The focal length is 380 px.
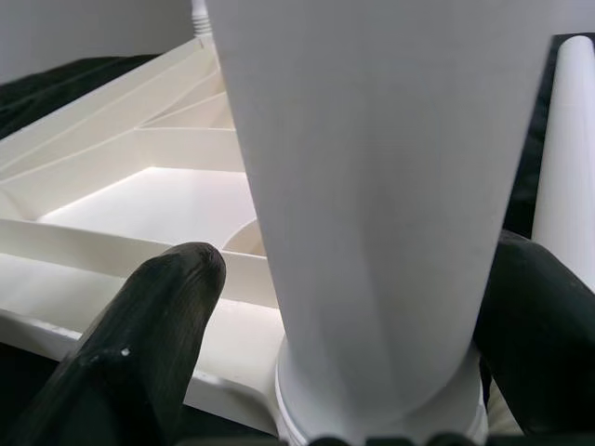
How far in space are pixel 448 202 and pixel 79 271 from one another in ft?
0.735

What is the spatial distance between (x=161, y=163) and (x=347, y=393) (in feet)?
0.906

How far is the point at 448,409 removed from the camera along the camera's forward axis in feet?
0.243

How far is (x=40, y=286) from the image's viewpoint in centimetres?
21.0

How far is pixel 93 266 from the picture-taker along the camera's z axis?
0.701ft

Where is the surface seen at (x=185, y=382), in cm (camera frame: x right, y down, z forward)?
(-2.1, 3.2, 7.2)

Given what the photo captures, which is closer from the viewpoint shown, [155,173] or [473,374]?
[473,374]

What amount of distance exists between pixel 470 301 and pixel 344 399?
3.1 cm

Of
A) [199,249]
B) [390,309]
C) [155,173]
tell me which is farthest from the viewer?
[155,173]

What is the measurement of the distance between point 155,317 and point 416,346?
0.044 meters

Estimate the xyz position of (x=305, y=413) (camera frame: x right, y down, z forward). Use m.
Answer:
(0.002, 0.043, 0.082)

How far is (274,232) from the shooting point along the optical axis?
0.061 metres

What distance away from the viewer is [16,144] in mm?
272

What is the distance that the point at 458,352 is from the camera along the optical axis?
0.070 m

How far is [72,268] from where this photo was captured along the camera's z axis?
22.1 cm

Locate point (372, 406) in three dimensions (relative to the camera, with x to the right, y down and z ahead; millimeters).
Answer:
(15, 36, 72)

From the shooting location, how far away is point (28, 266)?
0.227 m

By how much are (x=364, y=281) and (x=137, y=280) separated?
0.145ft

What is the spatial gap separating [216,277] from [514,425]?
0.255ft

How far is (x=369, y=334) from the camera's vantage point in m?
0.062

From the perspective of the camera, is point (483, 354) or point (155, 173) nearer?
point (483, 354)

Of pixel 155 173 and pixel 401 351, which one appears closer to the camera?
pixel 401 351

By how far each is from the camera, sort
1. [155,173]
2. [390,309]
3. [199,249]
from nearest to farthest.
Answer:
[390,309] → [199,249] → [155,173]
